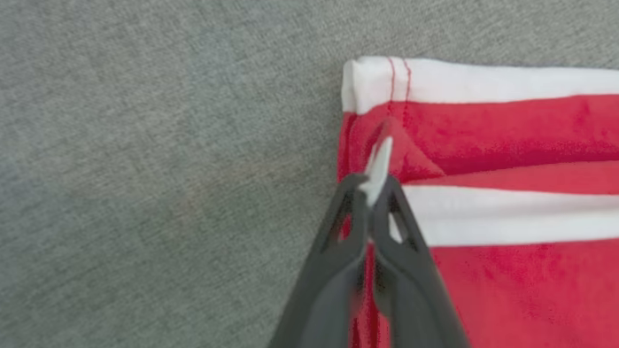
Question: How much distance separates the camera from the spot at x=135, y=243?
Options: 20.4 cm | 7.3 cm | 12.2 cm
Answer: 12.2 cm

Question: camera to the spot at x=243, y=178 distance pls
Options: 12.6 cm | 4.4 cm | 21.5 cm | 7.4 cm
Answer: 12.6 cm

Question: Depth of the spot at x=357, y=55 from the viewer?
Options: 20.4 cm | 13.2 cm
Answer: 13.2 cm

